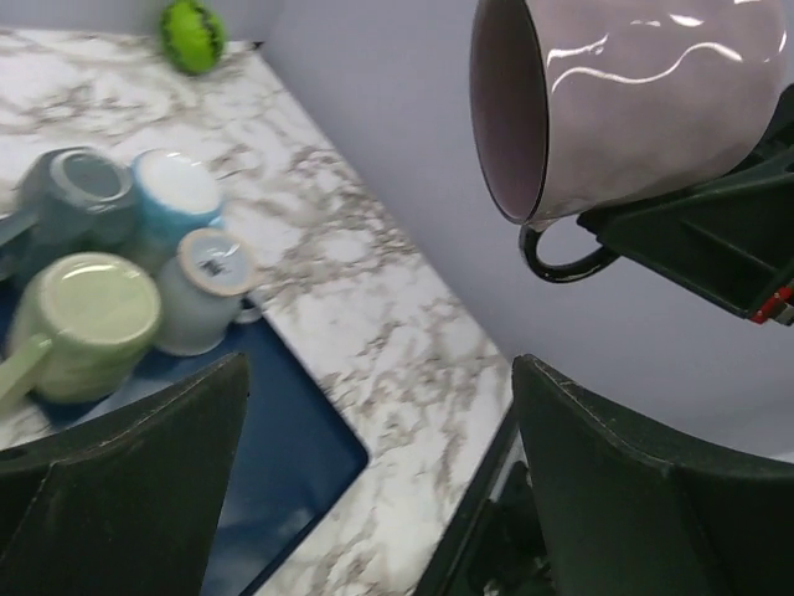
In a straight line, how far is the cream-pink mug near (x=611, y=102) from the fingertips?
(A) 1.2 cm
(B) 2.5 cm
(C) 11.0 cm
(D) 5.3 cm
C
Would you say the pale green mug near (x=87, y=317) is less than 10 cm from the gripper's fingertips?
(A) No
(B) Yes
A
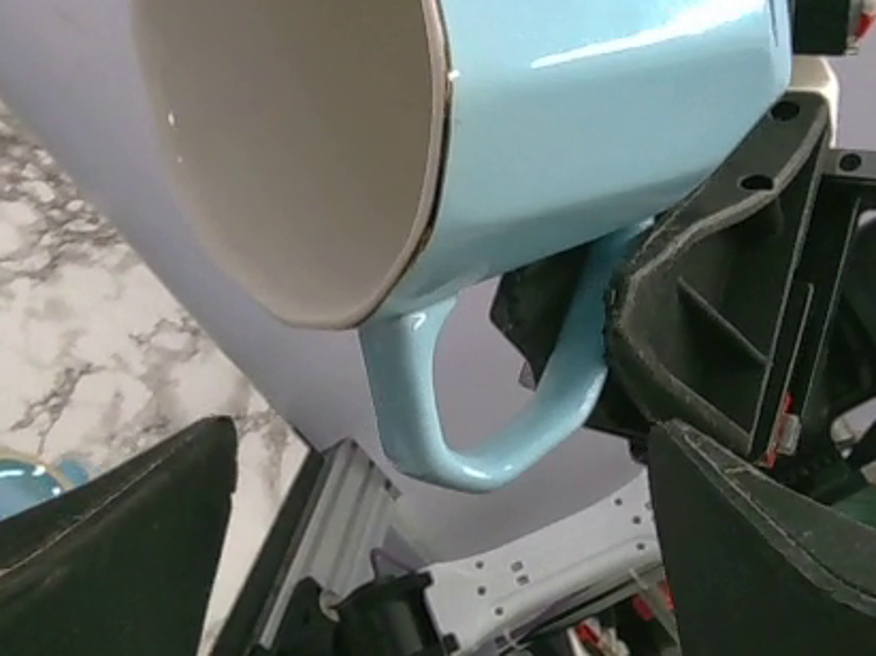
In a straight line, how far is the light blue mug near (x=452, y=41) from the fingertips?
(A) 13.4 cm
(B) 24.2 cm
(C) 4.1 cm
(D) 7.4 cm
D
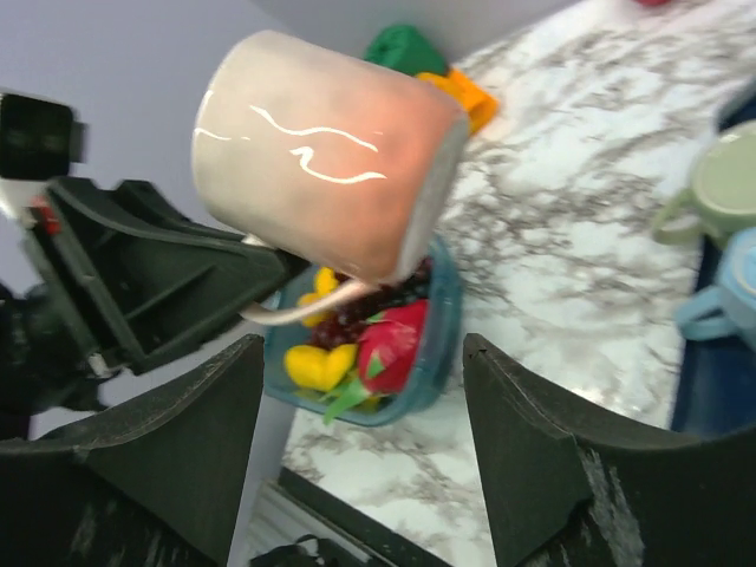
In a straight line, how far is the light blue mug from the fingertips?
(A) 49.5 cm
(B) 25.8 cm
B
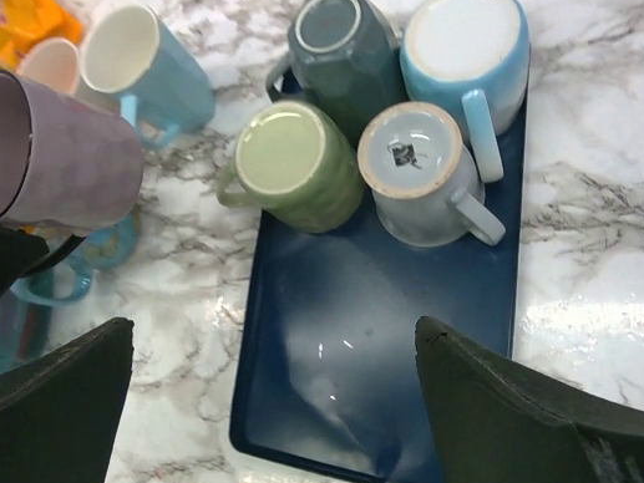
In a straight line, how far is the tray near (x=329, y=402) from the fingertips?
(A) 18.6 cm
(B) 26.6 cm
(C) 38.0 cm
B
